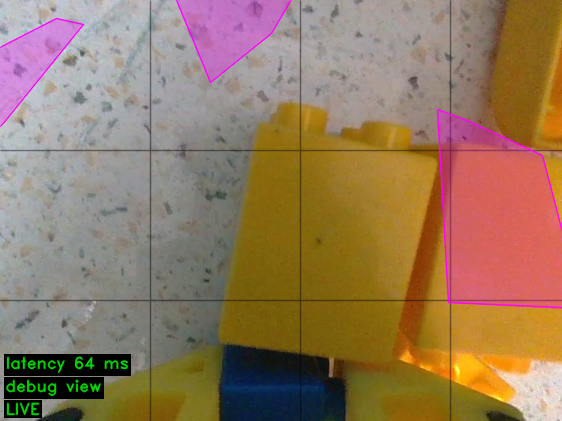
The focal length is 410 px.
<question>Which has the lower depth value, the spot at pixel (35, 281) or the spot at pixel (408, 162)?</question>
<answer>the spot at pixel (408, 162)</answer>
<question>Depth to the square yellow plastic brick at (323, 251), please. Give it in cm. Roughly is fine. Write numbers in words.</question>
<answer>seven centimetres</answer>
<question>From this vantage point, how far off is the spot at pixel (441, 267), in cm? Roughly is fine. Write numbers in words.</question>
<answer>seven centimetres</answer>
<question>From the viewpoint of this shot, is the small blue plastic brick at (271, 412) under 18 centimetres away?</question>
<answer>yep</answer>
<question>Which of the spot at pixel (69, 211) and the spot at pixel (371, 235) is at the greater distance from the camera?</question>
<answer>the spot at pixel (69, 211)</answer>
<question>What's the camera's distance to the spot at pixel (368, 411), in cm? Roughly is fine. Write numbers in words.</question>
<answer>six centimetres</answer>
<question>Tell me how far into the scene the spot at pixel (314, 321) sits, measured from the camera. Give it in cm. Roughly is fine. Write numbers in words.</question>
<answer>seven centimetres</answer>
